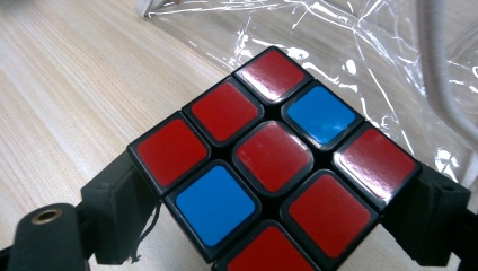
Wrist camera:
[request] What's the camera's distance to the cube near (271, 158), in centimeters? A rough figure will do. Digits only.
[reply] 6
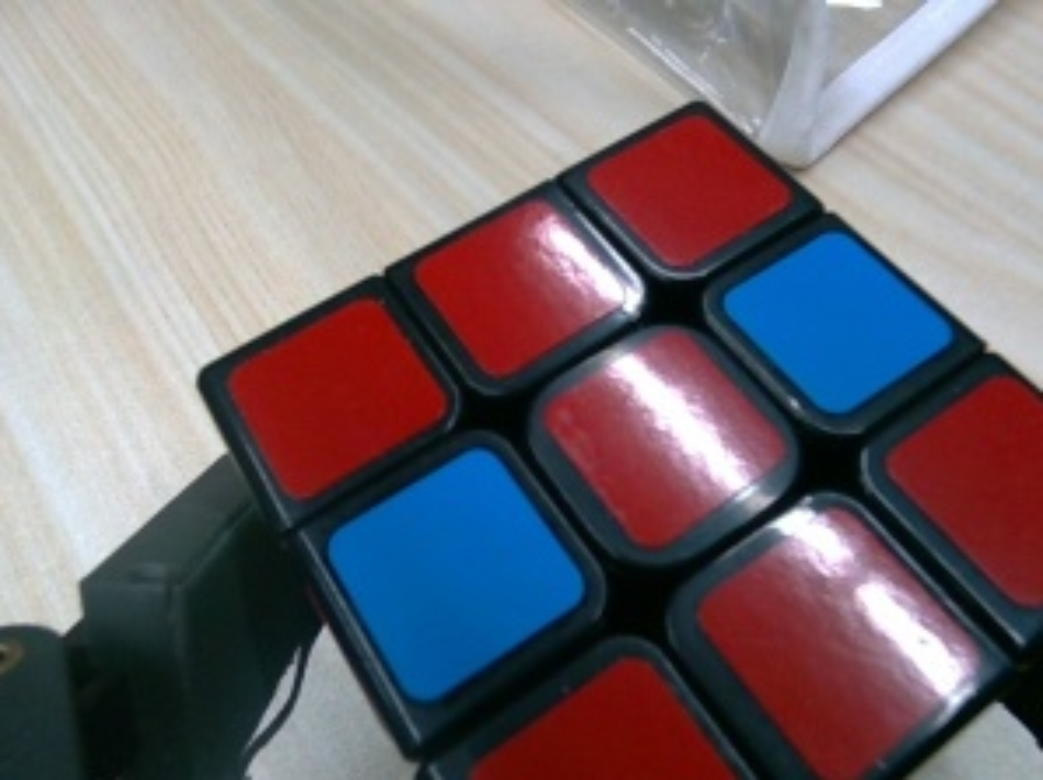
[request] What's the camera's distance to the cube near (687, 473), in centimeters? A rough figure will do. Digits only.
[reply] 6
